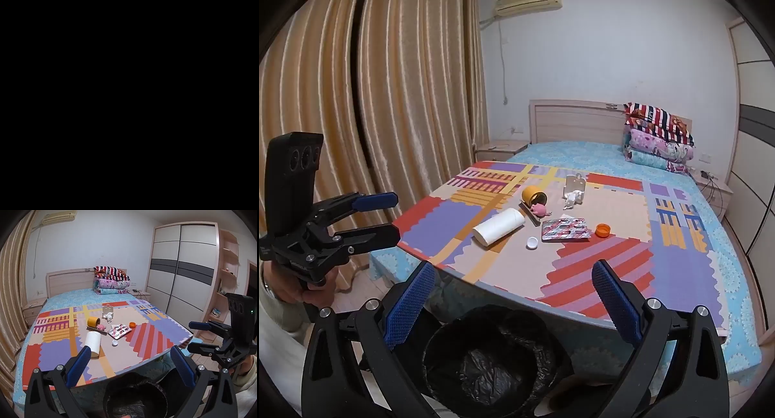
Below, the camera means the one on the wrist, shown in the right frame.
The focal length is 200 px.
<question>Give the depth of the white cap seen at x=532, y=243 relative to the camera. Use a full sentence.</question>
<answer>From the viewpoint of this photo, the white cap seen at x=532, y=243 is 14.3 in away.</answer>
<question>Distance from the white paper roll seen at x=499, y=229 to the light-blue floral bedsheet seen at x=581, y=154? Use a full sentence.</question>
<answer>The light-blue floral bedsheet seen at x=581, y=154 and the white paper roll seen at x=499, y=229 are 59.2 in apart.</answer>
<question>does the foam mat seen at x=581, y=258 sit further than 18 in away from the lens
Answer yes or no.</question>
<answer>No</answer>
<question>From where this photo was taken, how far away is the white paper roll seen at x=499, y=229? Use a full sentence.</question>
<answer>The white paper roll seen at x=499, y=229 lies at roughly 15.0 in from the camera.</answer>
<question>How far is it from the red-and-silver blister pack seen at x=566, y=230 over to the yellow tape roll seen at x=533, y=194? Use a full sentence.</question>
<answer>The estimated distance from the yellow tape roll seen at x=533, y=194 to the red-and-silver blister pack seen at x=566, y=230 is 4.4 in.</answer>
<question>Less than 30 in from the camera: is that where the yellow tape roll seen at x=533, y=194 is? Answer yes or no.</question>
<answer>Yes</answer>
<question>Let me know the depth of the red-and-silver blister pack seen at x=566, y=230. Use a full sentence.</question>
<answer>From the lens, the red-and-silver blister pack seen at x=566, y=230 is about 15.0 in away.</answer>
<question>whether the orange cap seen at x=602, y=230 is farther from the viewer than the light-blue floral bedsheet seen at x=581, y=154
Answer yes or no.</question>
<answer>No</answer>
